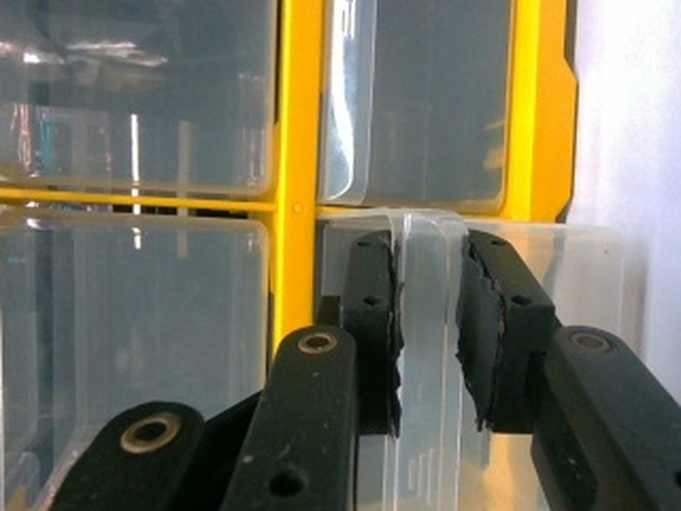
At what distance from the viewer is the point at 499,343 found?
7.4 centimetres

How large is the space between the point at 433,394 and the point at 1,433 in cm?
11.1

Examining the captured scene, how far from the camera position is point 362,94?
0.489ft

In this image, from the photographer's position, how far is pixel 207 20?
14.3 centimetres

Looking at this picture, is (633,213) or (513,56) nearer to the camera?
(633,213)

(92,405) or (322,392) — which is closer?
(322,392)

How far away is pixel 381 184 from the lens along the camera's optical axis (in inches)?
6.45

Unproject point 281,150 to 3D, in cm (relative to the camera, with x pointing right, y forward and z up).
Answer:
(-1.8, 15.1, 3.4)

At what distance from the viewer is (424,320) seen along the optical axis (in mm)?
92

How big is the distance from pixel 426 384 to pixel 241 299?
3.19 inches

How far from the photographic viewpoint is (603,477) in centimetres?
5.1

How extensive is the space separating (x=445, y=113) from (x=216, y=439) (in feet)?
0.48

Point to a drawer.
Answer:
[582, 250]

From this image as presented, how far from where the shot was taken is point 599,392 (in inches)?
2.28

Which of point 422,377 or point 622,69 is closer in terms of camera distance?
point 422,377

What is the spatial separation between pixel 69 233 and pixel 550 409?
5.16 inches

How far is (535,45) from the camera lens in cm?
17.1

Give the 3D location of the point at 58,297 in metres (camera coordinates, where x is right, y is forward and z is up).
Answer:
(-0.078, 0.136, -0.012)
